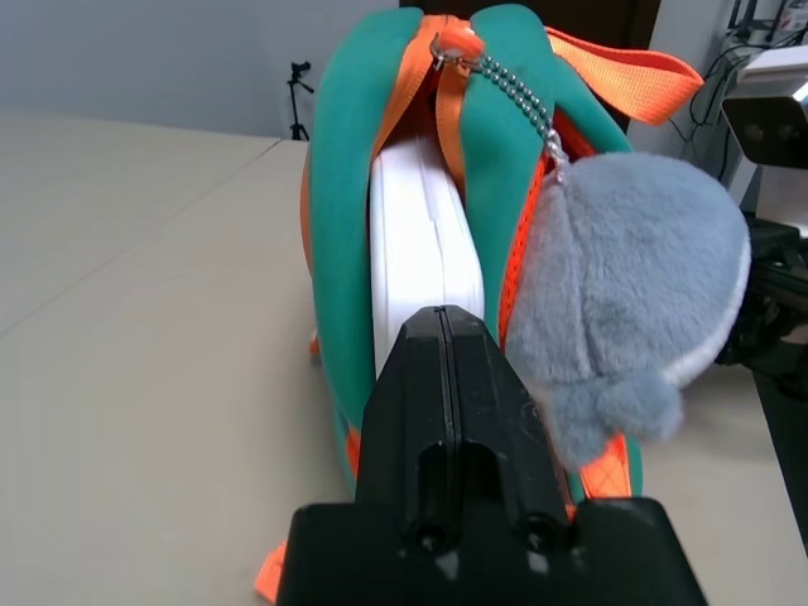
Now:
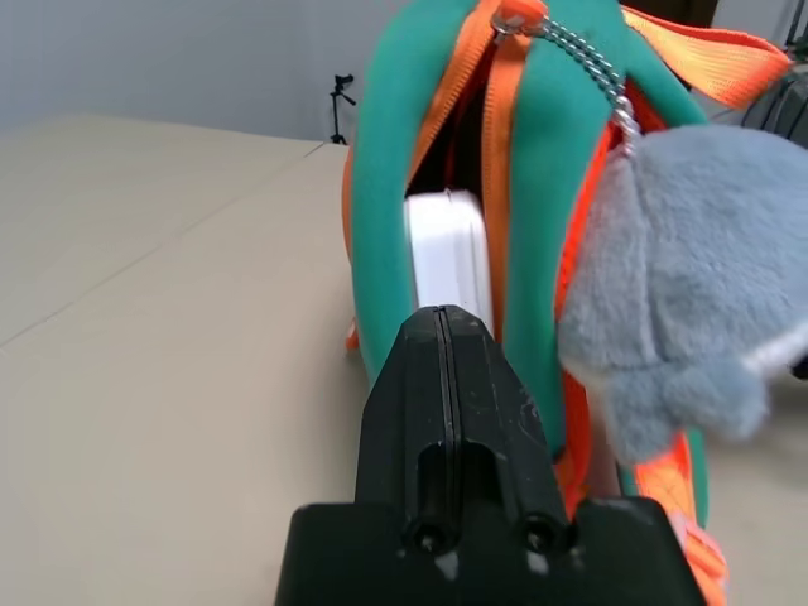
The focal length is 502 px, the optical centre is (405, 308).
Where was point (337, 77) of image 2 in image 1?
[294, 65]
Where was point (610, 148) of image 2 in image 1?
[545, 174]
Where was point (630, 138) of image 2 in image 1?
[561, 167]
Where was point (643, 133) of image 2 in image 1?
[572, 161]
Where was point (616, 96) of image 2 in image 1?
[546, 130]
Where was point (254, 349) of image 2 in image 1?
[222, 359]
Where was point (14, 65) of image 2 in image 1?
out of view
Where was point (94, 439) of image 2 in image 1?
[66, 461]
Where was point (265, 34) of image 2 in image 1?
[215, 23]
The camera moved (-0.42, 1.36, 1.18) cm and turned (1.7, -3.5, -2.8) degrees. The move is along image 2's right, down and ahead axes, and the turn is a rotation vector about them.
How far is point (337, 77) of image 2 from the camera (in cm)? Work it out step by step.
Match in image 1: (294, 65)
Lens distortion: small
With the camera's turn undone = (294, 65) rotated by (-1.7, 3.5, 2.8) degrees = (338, 81)
Parallax in y = 81 - 77 = 4 px, too small to triangulate
Estimated depth ≈ 242.6 cm
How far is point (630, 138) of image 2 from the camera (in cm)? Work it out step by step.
Match in image 1: (561, 167)
Lens distortion: small
With the camera's turn undone = (561, 167) rotated by (-1.7, 3.5, 2.8) degrees = (600, 189)
Parallax in y = 189 - 138 = 51 px
Pixels from centre = 189 - 308 = -119 px
Depth = (focal length · move down - pixels from centre · move ahead) / parallax = (502 · 1.36 - (-119) · 1.18) / 51 = (682.72 - (-140.42)) / 51 = 823.14 / 51 = 16.1 cm
